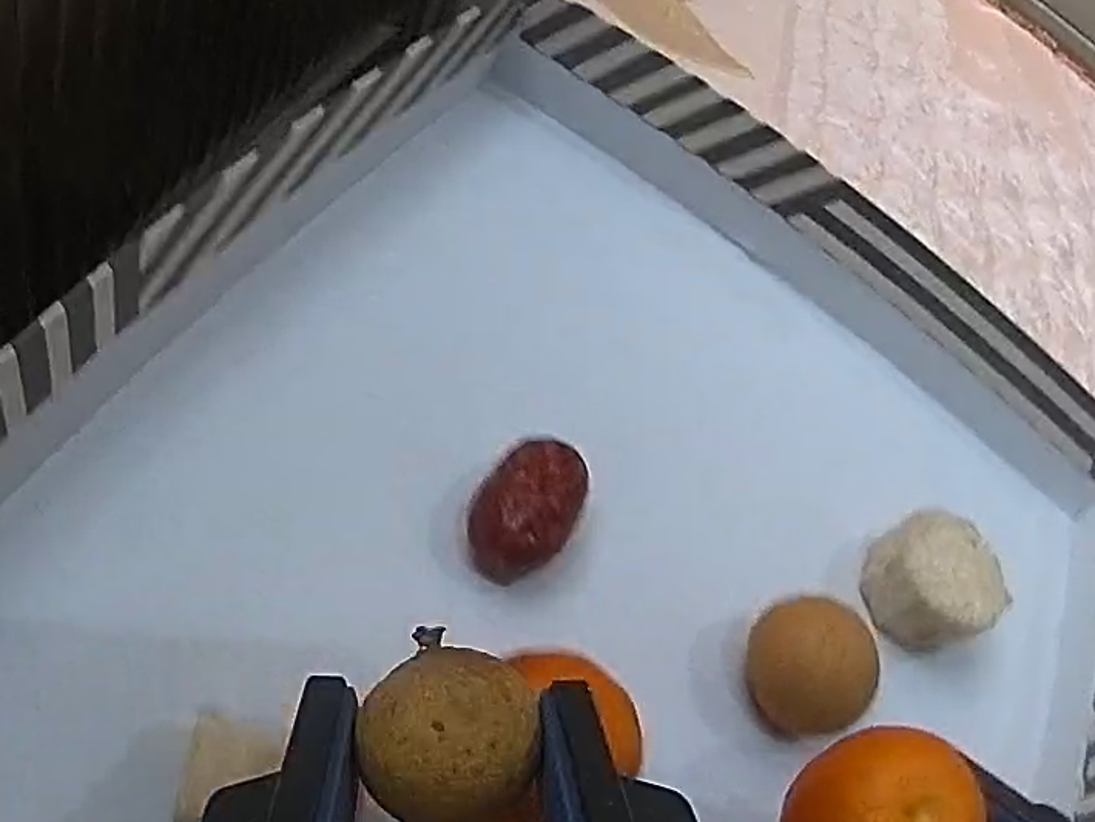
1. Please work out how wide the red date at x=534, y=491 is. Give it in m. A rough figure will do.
Around 0.02 meters across.
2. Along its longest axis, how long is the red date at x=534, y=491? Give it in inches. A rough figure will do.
I'd guess 1 inch.
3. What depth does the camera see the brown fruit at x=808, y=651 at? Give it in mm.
Maybe 164 millimeters.
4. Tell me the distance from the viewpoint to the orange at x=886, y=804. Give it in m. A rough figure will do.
Maybe 0.12 meters.
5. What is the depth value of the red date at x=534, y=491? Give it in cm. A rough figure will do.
Somewhere near 17 centimeters.
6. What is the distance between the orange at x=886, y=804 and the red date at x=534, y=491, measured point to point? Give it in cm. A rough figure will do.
8 centimeters or so.
